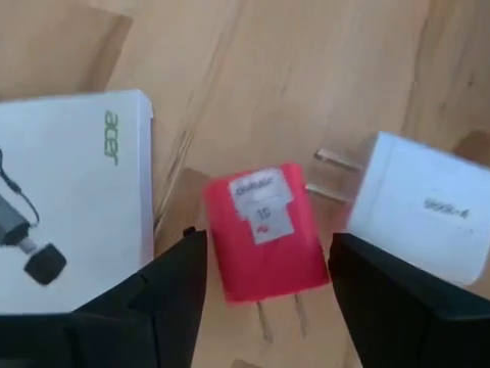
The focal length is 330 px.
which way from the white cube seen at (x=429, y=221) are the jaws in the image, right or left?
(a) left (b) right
(a) left
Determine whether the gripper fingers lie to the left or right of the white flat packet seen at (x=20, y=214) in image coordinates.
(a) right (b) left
(a) right
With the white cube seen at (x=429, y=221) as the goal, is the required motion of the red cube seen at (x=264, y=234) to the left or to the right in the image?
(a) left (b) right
(b) right
